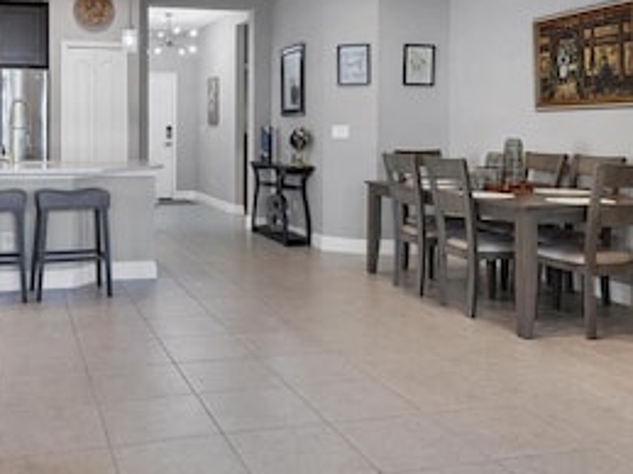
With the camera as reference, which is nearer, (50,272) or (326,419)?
(326,419)

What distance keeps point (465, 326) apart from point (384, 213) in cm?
285

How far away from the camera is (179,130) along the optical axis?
39.7 feet

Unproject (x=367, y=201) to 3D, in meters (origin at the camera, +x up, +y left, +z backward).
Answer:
(0.32, -0.43, -6.78)

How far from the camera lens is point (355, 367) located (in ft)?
12.9

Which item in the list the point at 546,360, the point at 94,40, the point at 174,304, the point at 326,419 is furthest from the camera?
the point at 94,40

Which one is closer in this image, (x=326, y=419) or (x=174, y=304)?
(x=326, y=419)

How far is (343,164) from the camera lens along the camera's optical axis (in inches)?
289

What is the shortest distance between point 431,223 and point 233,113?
508 cm

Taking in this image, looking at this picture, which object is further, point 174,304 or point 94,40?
point 94,40

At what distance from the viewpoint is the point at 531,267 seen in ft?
14.8

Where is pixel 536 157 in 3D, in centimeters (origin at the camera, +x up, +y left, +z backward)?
(61, -160, -585)

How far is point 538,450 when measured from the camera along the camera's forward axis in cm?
304

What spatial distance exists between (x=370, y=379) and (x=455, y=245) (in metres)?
1.65

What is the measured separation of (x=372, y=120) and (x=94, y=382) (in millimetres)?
4173

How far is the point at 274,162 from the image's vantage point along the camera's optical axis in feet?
27.2

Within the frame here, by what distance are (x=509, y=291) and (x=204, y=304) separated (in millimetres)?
2182

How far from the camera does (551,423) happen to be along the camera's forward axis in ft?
10.8

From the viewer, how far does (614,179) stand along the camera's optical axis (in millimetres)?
4397

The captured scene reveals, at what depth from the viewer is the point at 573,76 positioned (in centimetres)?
566

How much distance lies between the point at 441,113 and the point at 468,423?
4.45 m

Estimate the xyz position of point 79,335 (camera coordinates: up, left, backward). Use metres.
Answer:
(-0.54, 1.33, -4.34)

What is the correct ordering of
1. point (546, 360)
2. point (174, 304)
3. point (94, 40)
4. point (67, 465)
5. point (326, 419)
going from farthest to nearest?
point (94, 40) → point (174, 304) → point (546, 360) → point (326, 419) → point (67, 465)
